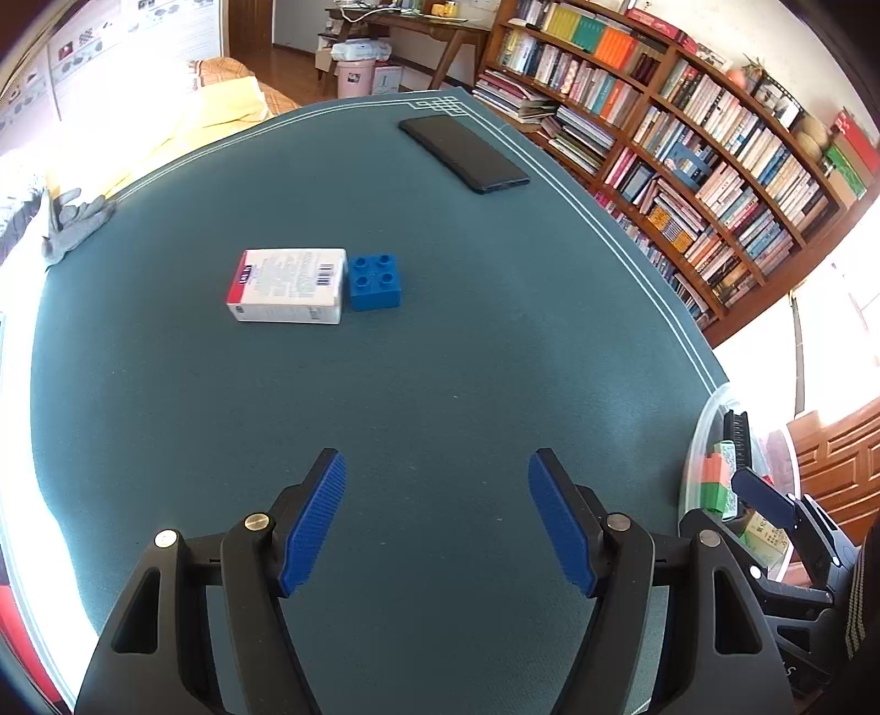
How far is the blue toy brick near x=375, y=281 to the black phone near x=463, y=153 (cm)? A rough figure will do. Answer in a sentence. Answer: They're about 22 cm apart.
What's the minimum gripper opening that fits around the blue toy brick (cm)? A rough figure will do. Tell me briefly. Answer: About 3 cm, judging by the image.
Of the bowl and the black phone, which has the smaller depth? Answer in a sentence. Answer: Pretty sure it's the bowl.
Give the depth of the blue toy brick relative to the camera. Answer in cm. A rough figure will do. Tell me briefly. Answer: Depth: 21 cm.
